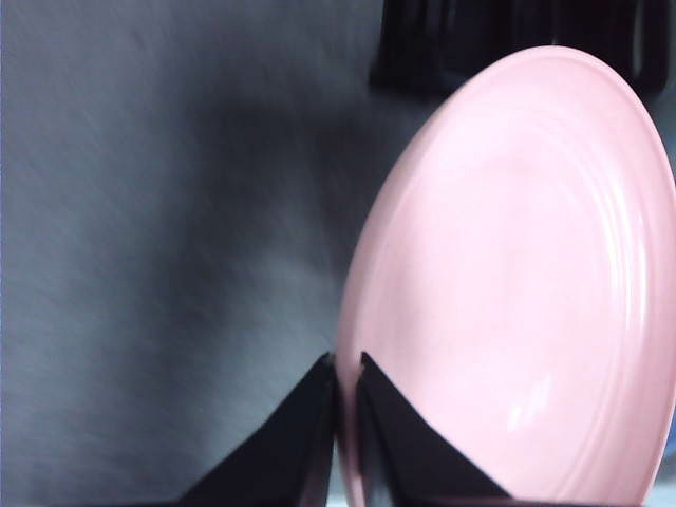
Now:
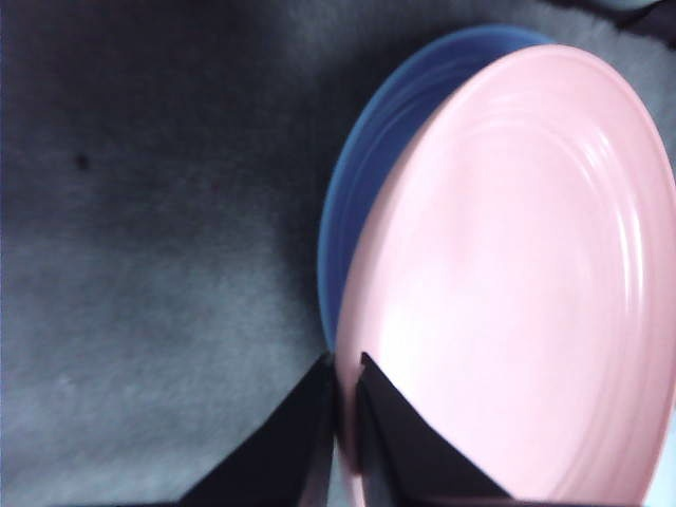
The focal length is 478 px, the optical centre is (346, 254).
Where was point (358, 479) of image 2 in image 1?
moved
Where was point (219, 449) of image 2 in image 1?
hidden
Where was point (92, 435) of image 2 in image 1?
hidden
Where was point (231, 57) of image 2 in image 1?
hidden
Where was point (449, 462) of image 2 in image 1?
on the gripper
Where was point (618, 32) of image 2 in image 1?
out of view
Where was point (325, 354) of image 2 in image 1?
on the gripper
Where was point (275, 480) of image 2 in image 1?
on the gripper
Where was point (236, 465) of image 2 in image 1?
on the gripper
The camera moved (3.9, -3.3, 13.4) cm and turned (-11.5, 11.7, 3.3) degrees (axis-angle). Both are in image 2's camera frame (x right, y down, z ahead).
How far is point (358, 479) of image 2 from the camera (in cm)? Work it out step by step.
Same point in image 1: it moved, so can't triangulate
Depth ≈ 10.2 cm
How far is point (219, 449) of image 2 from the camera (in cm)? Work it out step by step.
Same point in image 1: hidden, so can't triangulate
Depth ≈ 18.8 cm
